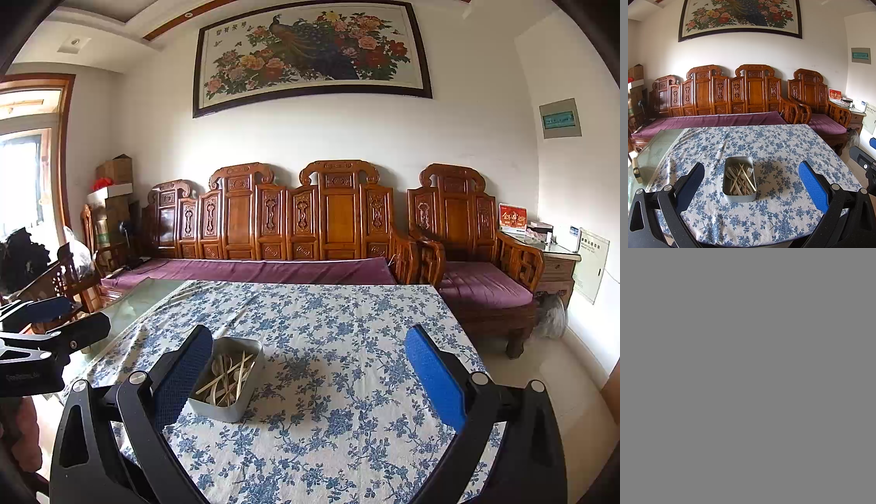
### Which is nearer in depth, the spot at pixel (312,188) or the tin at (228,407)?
Looks like the tin at (228,407).

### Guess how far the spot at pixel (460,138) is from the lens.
4.1 ft, roughly.

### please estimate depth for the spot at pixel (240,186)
It's 5.2 ft away.

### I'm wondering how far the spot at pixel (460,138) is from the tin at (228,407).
That's roughly 6.2 ft.

